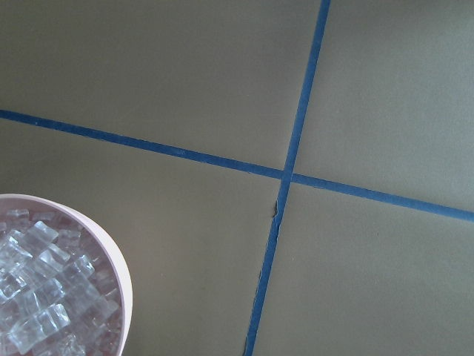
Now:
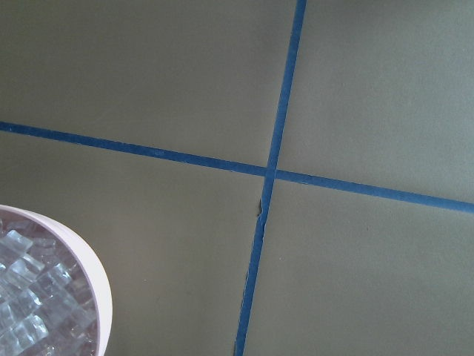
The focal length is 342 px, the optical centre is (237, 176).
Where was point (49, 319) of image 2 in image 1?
[72, 307]
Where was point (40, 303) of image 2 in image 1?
[64, 292]
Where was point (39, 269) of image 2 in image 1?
[64, 260]
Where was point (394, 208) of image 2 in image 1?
[404, 215]
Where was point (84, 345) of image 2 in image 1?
[104, 334]
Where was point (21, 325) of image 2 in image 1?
[46, 312]
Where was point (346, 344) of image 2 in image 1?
[353, 343]
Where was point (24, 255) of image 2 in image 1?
[51, 245]
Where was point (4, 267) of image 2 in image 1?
[30, 256]
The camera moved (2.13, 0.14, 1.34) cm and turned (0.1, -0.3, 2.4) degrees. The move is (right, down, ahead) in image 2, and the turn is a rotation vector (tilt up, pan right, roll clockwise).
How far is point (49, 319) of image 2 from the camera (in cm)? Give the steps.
Same point in image 1: (72, 307)
Lens distortion: small
Corrected for the turn = (72, 307) rotated by (-0.1, 0.3, -2.4) degrees = (80, 314)
Parallax in x = 80 - 49 = 31 px
Pixels from centre = 80 - 237 = -157 px
Depth = (focal length * move right - pixels from centre * move ahead) / parallax = (342 * 2.13 - (-157) * 1.34) / 31 = (728.46 - (-210.38)) / 31 = 938.84 / 31 = 30.3 cm
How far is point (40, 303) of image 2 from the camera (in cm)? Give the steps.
Same point in image 1: (64, 292)
Lens distortion: small
Corrected for the turn = (64, 292) rotated by (-0.1, 0.3, -2.4) degrees = (71, 299)
Parallax in x = 71 - 40 = 31 px
Pixels from centre = 71 - 237 = -166 px
Depth = (focal length * move right - pixels from centre * move ahead) / parallax = (342 * 2.13 - (-166) * 1.34) / 31 = (728.46 - (-222.44)) / 31 = 950.9 / 31 = 30.7 cm
